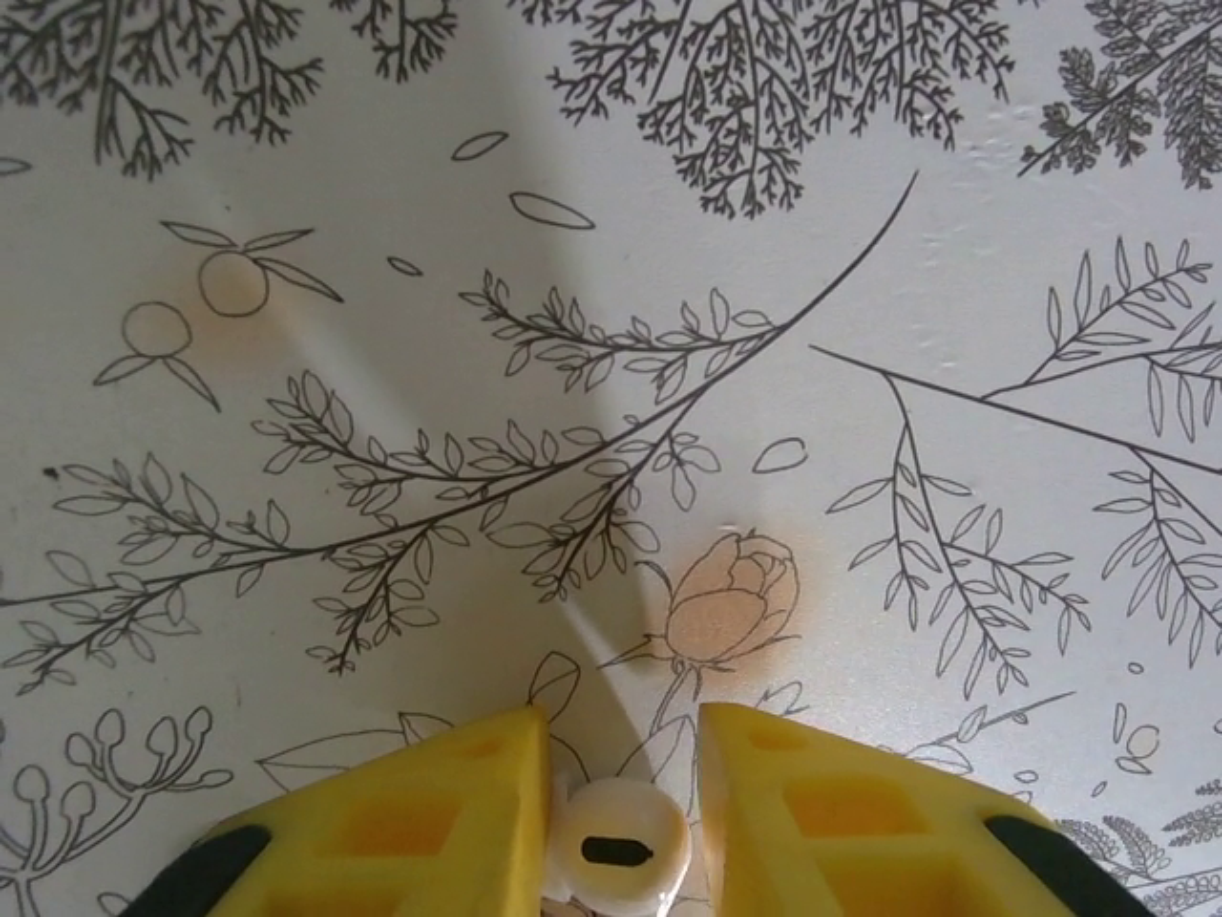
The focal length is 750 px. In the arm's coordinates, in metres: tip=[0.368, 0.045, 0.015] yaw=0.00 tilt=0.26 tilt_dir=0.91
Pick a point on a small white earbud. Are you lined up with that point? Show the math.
Small white earbud: at (613, 851)
Going straight down, the gripper lands at: (621, 726)
Error right in the image ≈ -0.002 m
Error up in the image ≈ -0.013 m
Image right, in the arm's axes = (cos(yaw), sin(yaw)) = (cos(0.00), sin(0.00)) = (1.000, 0.000)
Image up, in the arm's axes = (-sin(yaw), cos(yaw)) = (0.000, 1.000)
Move = error right × image right + error up × image up = -0.002 × (1.000, 0.000) + (-0.013) × (0.000, 1.000) = (-0.002, -0.013) m
Goal = tip + move = (0.368, 0.045) + (-0.002, -0.013) = (0.366, 0.032) m
Length of the move = √((-0.002)² + (-0.013)²) = 0.013 m
Lined up (within 0.02 m)? 0.013 < 0.02, so yes
